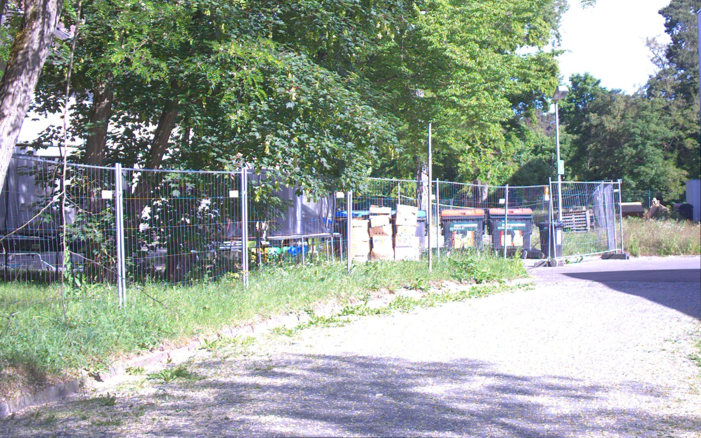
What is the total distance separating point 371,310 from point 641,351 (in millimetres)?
5805

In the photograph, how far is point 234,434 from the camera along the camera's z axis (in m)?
8.56

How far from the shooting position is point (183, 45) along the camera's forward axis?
1833 cm

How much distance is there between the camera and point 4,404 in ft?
31.3

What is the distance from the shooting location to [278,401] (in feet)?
32.3

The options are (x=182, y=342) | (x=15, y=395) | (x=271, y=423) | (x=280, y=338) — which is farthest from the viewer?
(x=280, y=338)

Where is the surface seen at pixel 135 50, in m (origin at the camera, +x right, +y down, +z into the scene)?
(-3.05, -2.33, 17.95)

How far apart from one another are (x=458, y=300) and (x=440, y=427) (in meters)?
11.6

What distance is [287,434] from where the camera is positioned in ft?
27.8

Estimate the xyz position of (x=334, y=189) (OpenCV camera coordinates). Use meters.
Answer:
(-0.20, -0.38, 18.81)

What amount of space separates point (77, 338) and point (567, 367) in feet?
15.1

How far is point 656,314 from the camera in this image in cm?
1697

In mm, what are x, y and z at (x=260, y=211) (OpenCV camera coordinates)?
(-1474, -53, 21020)

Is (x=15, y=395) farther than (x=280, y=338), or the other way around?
(x=280, y=338)

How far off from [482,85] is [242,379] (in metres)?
22.2

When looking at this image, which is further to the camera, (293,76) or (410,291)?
(410,291)

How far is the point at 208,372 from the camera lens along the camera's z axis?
11.8 meters

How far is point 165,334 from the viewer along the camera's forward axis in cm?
1347

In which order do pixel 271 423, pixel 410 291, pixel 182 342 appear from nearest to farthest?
1. pixel 271 423
2. pixel 182 342
3. pixel 410 291

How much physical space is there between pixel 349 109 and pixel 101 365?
783 cm

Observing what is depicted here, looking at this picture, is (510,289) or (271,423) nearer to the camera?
(271,423)

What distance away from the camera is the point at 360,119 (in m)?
18.5

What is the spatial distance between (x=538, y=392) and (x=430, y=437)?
200 centimetres
